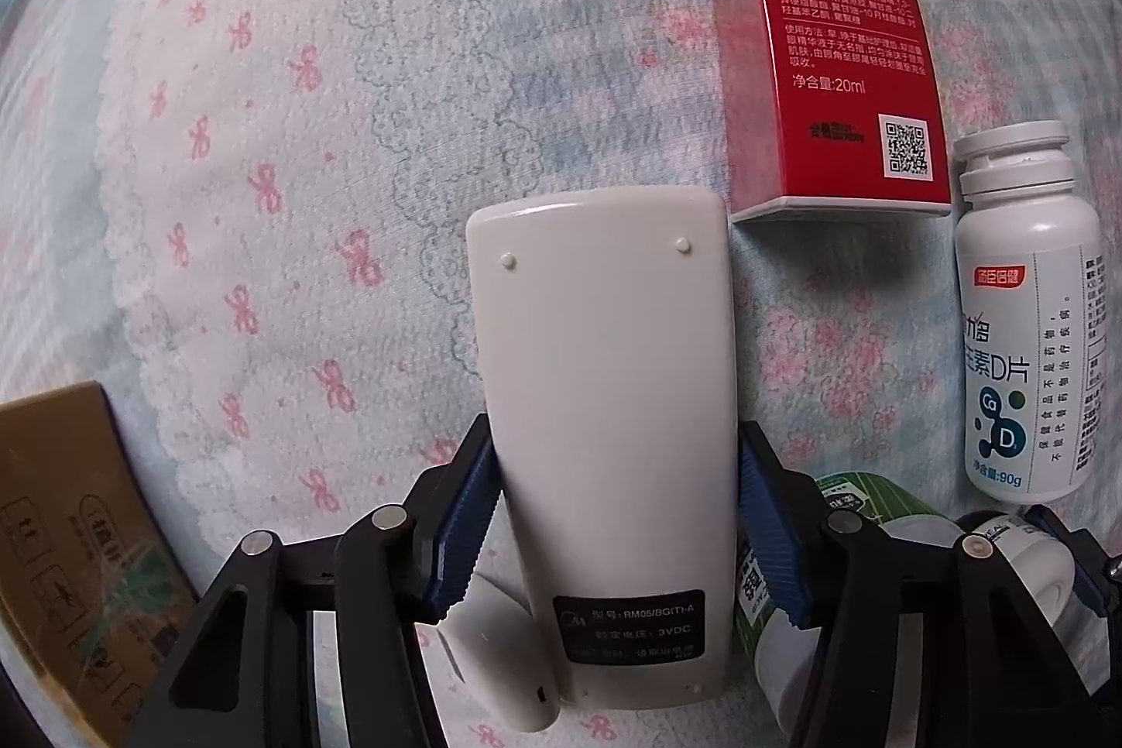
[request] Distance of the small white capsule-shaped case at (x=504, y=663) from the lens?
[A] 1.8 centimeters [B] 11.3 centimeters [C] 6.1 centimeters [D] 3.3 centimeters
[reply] B
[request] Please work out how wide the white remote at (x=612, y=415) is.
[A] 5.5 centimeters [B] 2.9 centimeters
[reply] A
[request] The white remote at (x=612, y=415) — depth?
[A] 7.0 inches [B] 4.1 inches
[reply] B
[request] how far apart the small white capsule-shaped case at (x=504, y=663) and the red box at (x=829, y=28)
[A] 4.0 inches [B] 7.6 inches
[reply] B
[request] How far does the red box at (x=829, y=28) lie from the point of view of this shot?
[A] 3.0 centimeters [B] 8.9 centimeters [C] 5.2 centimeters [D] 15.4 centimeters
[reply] B
